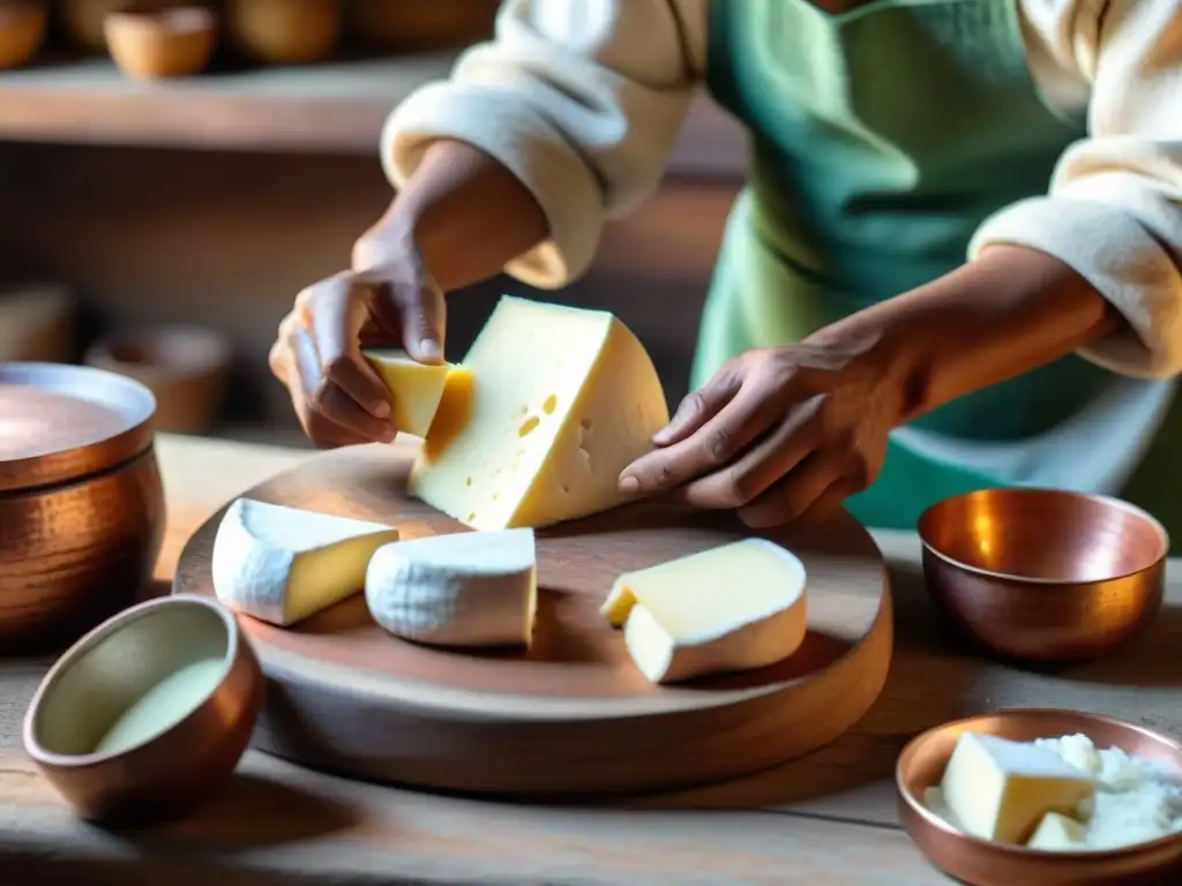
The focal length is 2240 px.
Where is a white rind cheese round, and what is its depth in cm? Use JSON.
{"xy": [291, 560], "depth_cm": 112.6}
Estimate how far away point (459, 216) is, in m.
1.476
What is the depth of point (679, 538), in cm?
125.9
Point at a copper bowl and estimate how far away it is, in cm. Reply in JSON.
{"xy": [1044, 570], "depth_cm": 126.5}
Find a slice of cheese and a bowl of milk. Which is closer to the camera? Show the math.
Slice of cheese: at (544, 420), depth ≈ 128.7 cm
Bowl of milk: at (147, 710), depth ≈ 108.2 cm
Comparison: 108.2 < 128.7
Closer: bowl of milk
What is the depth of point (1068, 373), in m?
1.534
